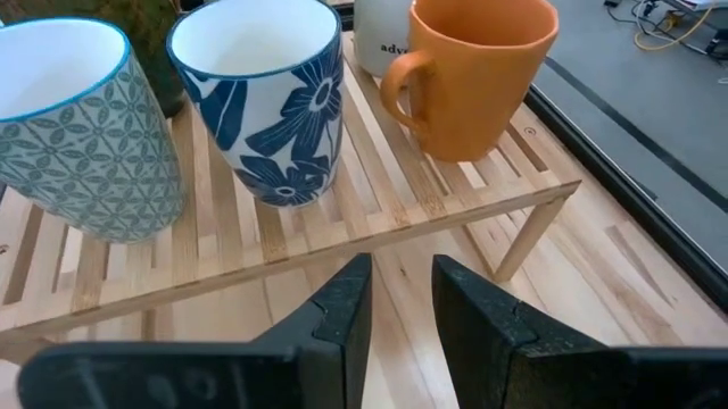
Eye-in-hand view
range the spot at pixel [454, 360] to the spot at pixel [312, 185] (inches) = 7
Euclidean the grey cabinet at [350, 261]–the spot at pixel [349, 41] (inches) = No grey cabinet in view
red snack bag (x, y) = Not visible
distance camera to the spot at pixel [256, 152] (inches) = 8
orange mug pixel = [484, 68]
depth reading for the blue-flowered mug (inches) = 7
